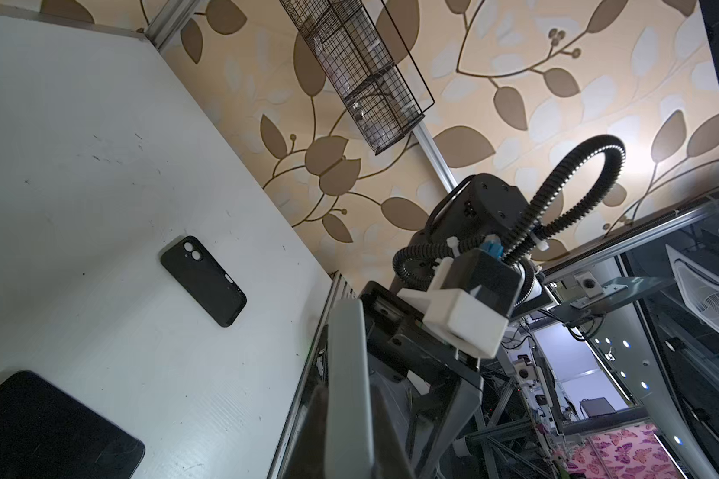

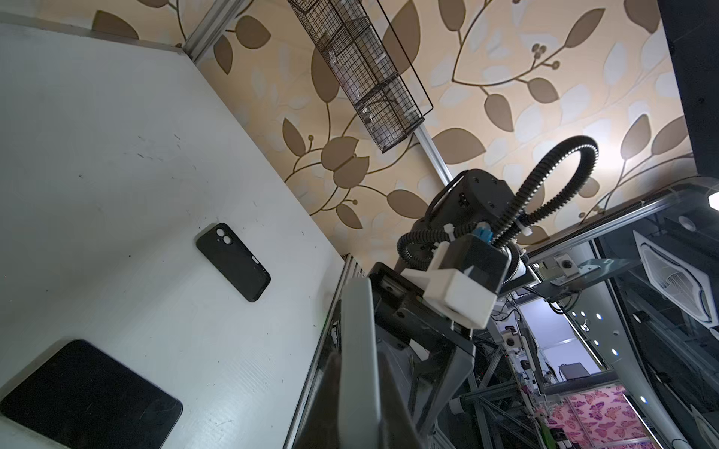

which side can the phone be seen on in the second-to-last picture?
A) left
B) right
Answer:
A
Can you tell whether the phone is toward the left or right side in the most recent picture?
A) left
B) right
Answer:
A
